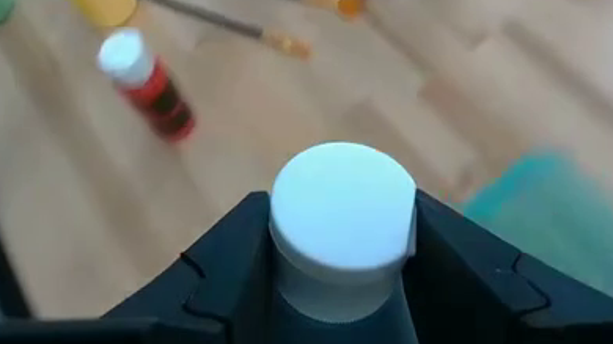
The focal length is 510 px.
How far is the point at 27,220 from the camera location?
37.6 centimetres

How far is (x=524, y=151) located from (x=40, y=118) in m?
0.368

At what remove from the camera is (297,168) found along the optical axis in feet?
0.306

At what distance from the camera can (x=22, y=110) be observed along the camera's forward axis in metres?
0.410

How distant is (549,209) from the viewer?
29.5 centimetres

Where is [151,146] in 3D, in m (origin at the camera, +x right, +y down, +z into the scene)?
(-0.117, -0.019, 0.384)

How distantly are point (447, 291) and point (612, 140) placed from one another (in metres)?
0.325

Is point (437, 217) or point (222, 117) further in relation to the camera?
point (222, 117)

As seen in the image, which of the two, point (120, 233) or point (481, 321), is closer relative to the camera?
point (481, 321)

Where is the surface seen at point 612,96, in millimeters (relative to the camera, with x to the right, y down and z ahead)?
(214, -53, 356)

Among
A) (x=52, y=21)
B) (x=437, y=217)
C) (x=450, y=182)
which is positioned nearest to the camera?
(x=437, y=217)

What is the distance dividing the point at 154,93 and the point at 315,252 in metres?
0.266

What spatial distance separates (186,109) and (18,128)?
0.152m

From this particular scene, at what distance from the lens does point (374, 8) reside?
40.4 cm

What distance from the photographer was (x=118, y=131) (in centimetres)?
39.3

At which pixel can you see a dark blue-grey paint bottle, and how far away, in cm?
[338, 307], 9.1 cm

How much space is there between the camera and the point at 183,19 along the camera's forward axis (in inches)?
16.62

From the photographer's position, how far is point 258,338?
0.087 m
